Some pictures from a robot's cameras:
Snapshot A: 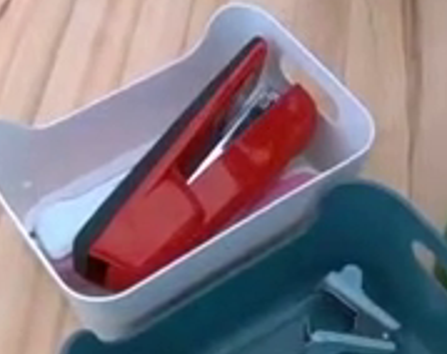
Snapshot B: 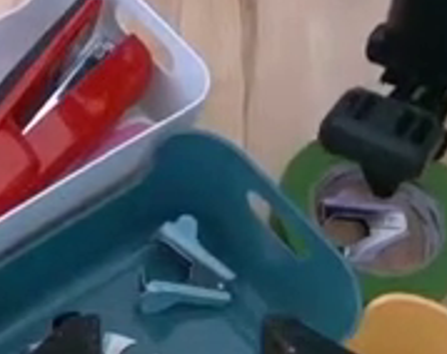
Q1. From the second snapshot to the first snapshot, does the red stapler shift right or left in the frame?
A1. Right.

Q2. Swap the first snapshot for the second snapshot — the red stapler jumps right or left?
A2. Left.

